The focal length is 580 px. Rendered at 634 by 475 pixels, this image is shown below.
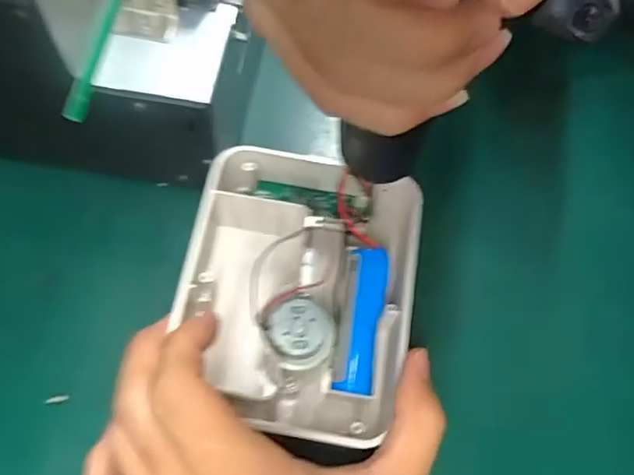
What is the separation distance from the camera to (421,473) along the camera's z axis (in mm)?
216

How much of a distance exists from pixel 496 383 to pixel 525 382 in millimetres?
17

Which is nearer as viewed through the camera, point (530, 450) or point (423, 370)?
point (423, 370)

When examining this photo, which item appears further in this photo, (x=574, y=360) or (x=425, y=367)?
(x=574, y=360)

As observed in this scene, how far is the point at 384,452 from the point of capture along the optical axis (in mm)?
220

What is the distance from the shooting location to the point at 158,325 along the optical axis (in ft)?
0.79

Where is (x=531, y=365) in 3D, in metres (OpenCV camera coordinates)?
(0.125, 0.075, 0.341)

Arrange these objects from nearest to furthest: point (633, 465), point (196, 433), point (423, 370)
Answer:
point (196, 433) < point (423, 370) < point (633, 465)

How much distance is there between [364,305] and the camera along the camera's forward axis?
26.7cm

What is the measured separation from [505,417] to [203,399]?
0.21m

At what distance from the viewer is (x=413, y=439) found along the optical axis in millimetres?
220

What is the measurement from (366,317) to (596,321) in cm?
15.5

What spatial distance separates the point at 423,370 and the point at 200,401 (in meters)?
0.09

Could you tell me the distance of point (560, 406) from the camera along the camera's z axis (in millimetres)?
331

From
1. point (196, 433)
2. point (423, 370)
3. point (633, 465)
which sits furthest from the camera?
point (633, 465)

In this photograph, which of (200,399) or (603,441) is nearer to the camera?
(200,399)

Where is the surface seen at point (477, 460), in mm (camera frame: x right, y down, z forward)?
(90, 126, 328)

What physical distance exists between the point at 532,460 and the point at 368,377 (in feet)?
0.44

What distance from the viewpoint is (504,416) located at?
0.34m

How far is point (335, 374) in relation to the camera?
0.26 metres

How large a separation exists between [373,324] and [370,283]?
0.063ft

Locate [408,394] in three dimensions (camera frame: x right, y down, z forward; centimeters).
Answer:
(3.6, 6.2, 23.0)

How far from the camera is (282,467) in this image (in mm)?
196
